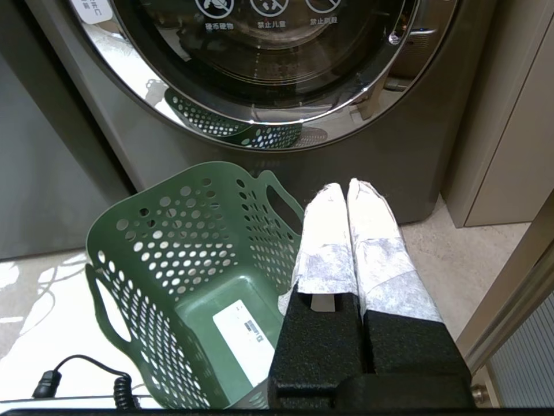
1. Which is nearer to the camera, would you say: point (369,90) or point (63,293)?
point (369,90)
2. Which is nearest the camera out of point (466,234) and point (173,86)?
point (173,86)
3. Say the depth of point (27,268). Report lengths in inches. Round it. Number only.
37
4. What's the distance between point (334,121) and point (63,293) in inches? Round it. Number only.
28
5. depth of point (28,203)
Report lengths in inches. Round it. Number only.
32
6. How far does point (334,121) lie from the point of view of this shot in inches? Round it. Number only.
24
7. Please compute the straight-line distance between point (28,203) and point (369,90). Report lengths in inches. Round it. Number only.
28
